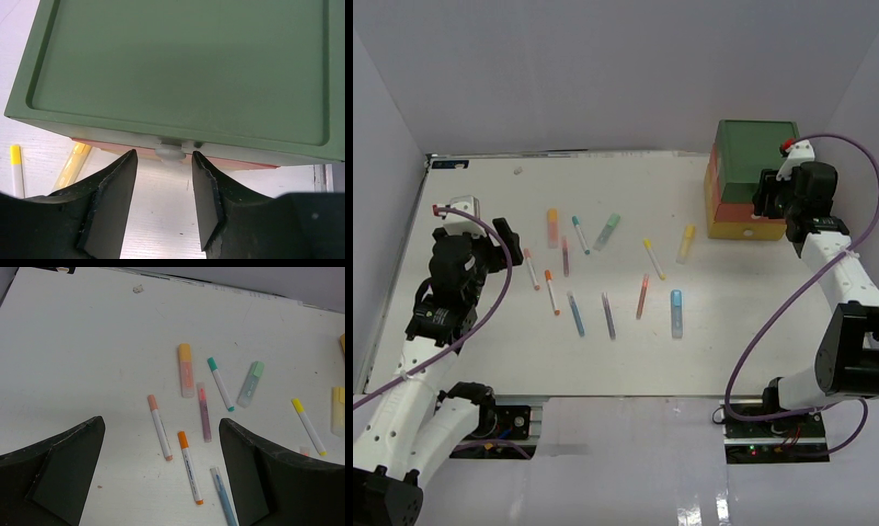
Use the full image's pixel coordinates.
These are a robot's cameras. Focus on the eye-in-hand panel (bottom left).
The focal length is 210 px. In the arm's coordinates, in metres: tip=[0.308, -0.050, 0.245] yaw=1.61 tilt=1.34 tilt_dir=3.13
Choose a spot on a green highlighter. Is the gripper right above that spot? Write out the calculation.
Green highlighter: at (251, 383)
Where the gripper would land: (138, 467)
Error right in the picture ≈ 0.222 m
Error up in the picture ≈ 0.171 m
Picture right, in the arm's axes = (cos(yaw), sin(yaw)) = (cos(1.61), sin(1.61)) = (-0.039, 0.999)
Picture up, in the arm's axes = (-sin(yaw), cos(yaw)) = (-0.999, -0.039)
Move = error right × picture right + error up × picture up = 0.222 × (-0.039, 0.999) + 0.171 × (-0.999, -0.039) = (-0.179, 0.215) m
Goal = tip + move = (0.308, -0.050) + (-0.179, 0.215) = (0.129, 0.165) m
Length of the move = √((-0.179)² + 0.215²) = 0.280 m
Lined up (within 0.02 m)? 0.280 ≥ 0.02, so no
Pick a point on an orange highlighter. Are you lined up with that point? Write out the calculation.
Orange highlighter: at (185, 370)
Where the gripper would land: (138, 467)
Error right in the picture ≈ 0.080 m
Error up in the picture ≈ 0.186 m
Picture right, in the arm's axes = (cos(yaw), sin(yaw)) = (cos(1.61), sin(1.61)) = (-0.039, 0.999)
Picture up, in the arm's axes = (-sin(yaw), cos(yaw)) = (-0.999, -0.039)
Move = error right × picture right + error up × picture up = 0.080 × (-0.039, 0.999) + 0.186 × (-0.999, -0.039) = (-0.189, 0.073) m
Goal = tip + move = (0.308, -0.050) + (-0.189, 0.073) = (0.119, 0.023) m
Length of the move = √((-0.189)² + 0.073²) = 0.203 m
Lined up (within 0.02 m)? 0.203 ≥ 0.02, so no
